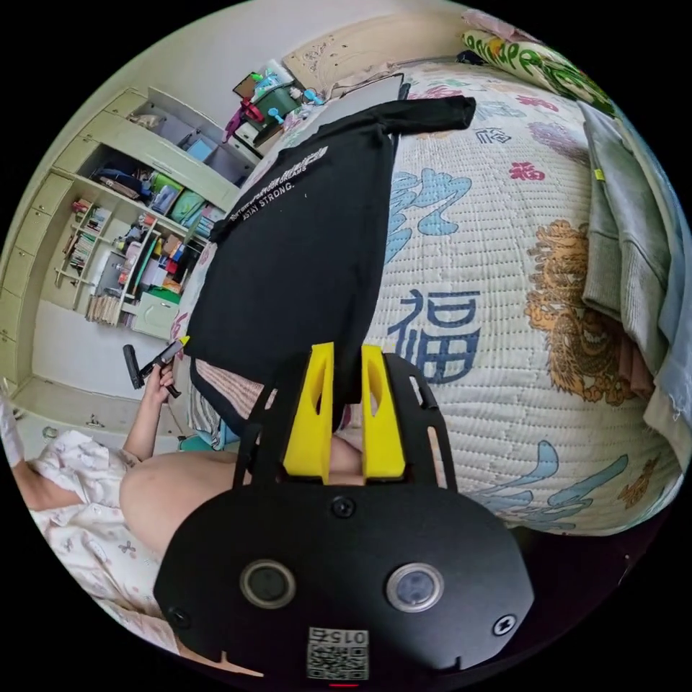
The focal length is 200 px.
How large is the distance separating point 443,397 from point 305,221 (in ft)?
1.23

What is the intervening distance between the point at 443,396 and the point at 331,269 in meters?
0.22

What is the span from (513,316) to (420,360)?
0.356 ft

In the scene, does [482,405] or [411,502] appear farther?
[482,405]

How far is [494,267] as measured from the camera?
0.599 feet

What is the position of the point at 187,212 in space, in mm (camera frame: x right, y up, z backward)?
(-2343, 2059, -2010)

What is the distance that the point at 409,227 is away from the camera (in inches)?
9.86

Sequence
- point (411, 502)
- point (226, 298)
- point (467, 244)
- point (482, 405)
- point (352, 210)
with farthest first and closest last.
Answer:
point (226, 298)
point (352, 210)
point (467, 244)
point (482, 405)
point (411, 502)

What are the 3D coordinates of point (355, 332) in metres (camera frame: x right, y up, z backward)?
(0.010, 0.023, -0.231)

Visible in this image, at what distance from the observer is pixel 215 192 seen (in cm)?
217.7

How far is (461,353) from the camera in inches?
7.22

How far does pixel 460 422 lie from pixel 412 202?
30.9 cm

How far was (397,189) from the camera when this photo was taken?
27.4 centimetres

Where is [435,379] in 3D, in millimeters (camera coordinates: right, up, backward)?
(89, -27, -193)

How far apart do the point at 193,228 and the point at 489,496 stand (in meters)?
3.13

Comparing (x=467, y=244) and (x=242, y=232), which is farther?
(x=242, y=232)

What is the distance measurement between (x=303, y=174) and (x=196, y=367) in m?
0.66

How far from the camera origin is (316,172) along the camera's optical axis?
37.6 centimetres

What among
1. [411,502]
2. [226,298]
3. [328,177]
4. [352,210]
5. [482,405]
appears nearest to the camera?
[411,502]

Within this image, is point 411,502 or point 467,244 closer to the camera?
point 411,502

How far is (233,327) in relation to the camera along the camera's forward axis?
39.8cm

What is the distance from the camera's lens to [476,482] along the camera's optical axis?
0.533 ft

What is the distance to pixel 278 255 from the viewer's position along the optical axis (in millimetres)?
359
